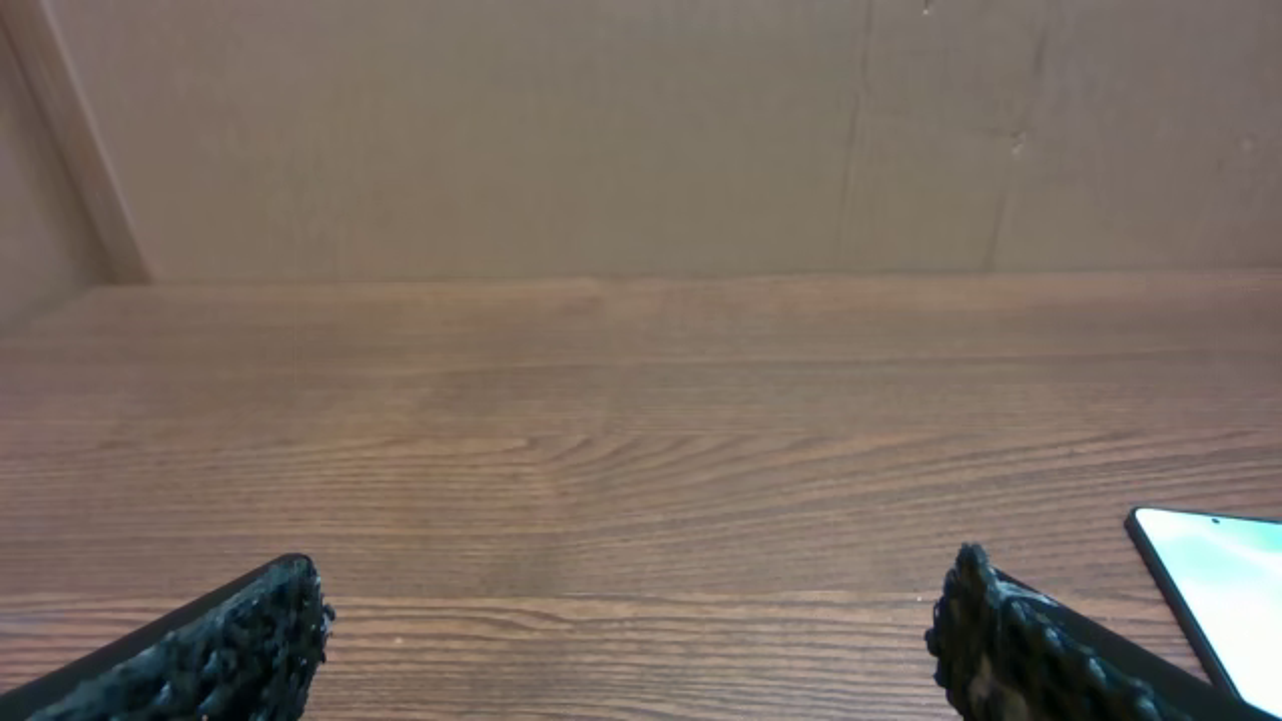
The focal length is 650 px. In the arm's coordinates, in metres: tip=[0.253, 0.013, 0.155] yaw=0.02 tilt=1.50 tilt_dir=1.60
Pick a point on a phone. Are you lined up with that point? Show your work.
Phone: pixel (1212, 553)
Going straight down, the gripper lands: below the picture
Error right in the picture ~ 0.263 m
Error up in the picture ~ 0.152 m
Picture right, in the arm's axes = (cos(yaw), sin(yaw)) = (cos(0.02), sin(0.02)) = (1.000, 0.020)
Picture up, in the arm's axes = (-sin(yaw), cos(yaw)) = (-0.020, 1.000)
Move = error right * picture right + error up * picture up = 0.263 * (1.000, 0.020) + 0.152 * (-0.020, 1.000) = (0.260, 0.157) m
Goal = tip + move = (0.253, 0.013) + (0.260, 0.157) = (0.513, 0.170) m
Length of the move = sqrt(0.260**2 + 0.157**2) = 0.304 m
Lined up (within 0.02 m)? 0.304 >= 0.02, so no
